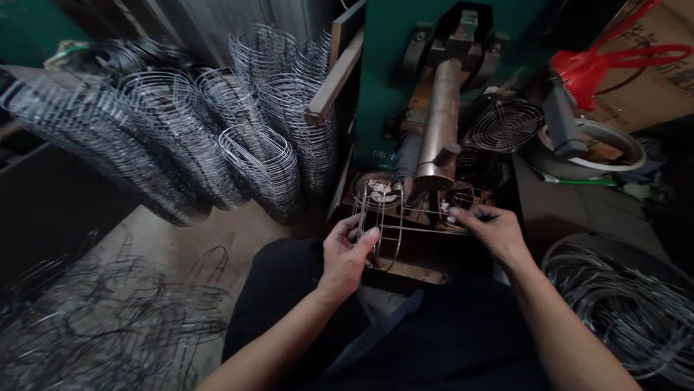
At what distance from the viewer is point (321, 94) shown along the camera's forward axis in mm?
350

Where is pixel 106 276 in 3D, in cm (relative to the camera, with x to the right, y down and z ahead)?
(-90.7, 39.3, 98.7)

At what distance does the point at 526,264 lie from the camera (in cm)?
30.3

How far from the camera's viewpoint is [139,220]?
105.1cm

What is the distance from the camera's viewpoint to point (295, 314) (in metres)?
0.318

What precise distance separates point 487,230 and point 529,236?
0.503m

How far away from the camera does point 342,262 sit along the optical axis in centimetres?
31.5

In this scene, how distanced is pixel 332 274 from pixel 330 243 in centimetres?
5.0

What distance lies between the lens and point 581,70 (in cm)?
38.2

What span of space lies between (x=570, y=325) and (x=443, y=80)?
44.0 cm

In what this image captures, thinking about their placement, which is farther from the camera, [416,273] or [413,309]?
[416,273]

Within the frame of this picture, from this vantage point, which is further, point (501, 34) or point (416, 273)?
point (416, 273)

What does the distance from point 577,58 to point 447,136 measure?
1.495ft

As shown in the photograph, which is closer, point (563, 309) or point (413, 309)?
point (563, 309)

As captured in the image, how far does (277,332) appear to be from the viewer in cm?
31.5

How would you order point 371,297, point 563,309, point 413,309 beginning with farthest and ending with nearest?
point 371,297, point 413,309, point 563,309

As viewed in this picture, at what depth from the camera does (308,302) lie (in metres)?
0.318

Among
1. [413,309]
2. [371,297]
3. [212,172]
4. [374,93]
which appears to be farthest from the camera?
[371,297]

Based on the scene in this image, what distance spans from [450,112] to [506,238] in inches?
9.28

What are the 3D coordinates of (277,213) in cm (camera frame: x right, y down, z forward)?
(-27.0, 8.6, 94.0)

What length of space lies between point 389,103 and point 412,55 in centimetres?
18.7

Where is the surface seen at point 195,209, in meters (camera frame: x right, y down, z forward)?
(-0.636, 0.065, 1.020)

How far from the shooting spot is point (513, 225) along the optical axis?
31.6 centimetres
